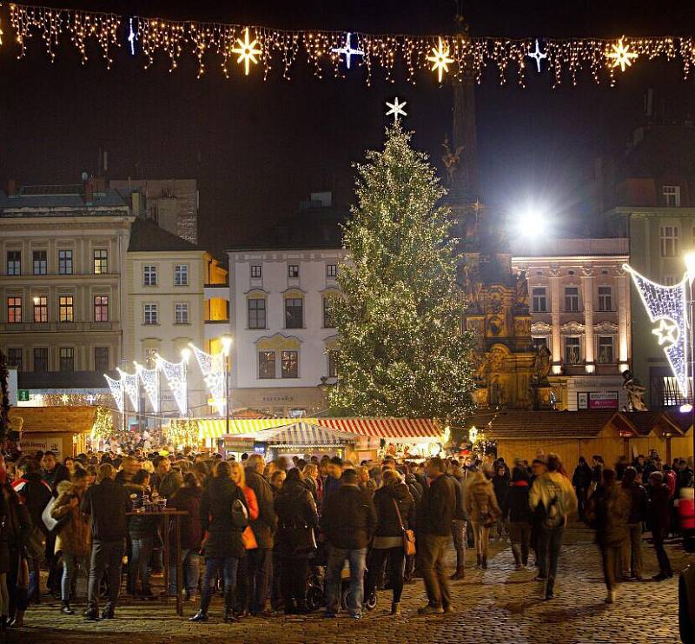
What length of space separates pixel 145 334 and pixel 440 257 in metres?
29.5

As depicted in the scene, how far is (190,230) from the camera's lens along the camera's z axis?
74562 millimetres

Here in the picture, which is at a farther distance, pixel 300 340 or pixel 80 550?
pixel 300 340

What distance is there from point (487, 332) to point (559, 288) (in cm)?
1557

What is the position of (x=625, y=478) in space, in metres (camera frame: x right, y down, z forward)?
(3.70, 2.08, 15.91)

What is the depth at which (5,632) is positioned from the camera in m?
12.1

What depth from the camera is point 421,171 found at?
1683 inches

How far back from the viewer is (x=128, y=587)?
50.1ft

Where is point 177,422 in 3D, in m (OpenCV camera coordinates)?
(-5.36, 3.18, 37.84)

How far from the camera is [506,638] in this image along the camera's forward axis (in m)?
11.5

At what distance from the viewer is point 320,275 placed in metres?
65.6

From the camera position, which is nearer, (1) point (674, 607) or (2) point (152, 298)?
(1) point (674, 607)

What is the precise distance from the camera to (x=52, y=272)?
68.6 meters

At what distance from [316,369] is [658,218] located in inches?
782

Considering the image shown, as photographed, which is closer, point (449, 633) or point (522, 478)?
point (449, 633)

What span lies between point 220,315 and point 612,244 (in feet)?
73.6

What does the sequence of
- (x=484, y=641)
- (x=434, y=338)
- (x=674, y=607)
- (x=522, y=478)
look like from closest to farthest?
(x=484, y=641)
(x=674, y=607)
(x=522, y=478)
(x=434, y=338)

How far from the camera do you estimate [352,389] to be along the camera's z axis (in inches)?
1631

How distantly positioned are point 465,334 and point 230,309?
25.9m

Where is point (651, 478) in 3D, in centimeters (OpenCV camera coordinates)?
(447, 230, 1762)

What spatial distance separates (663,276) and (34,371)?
34967mm

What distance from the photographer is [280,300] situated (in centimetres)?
6525

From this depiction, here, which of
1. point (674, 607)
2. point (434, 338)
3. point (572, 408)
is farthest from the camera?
point (572, 408)
